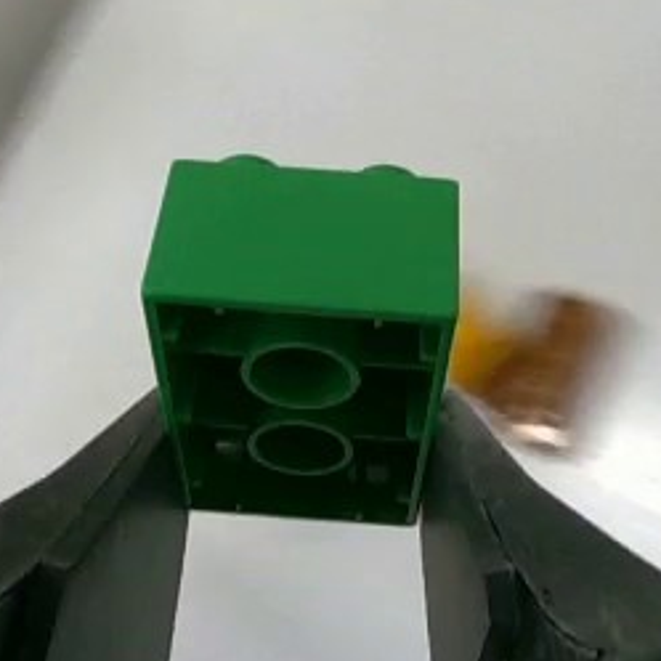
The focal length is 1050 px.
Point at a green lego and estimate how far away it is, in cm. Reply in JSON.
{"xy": [301, 285], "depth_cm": 10.7}
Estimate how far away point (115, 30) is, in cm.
72.8
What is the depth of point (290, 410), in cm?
12.6
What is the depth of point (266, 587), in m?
0.47
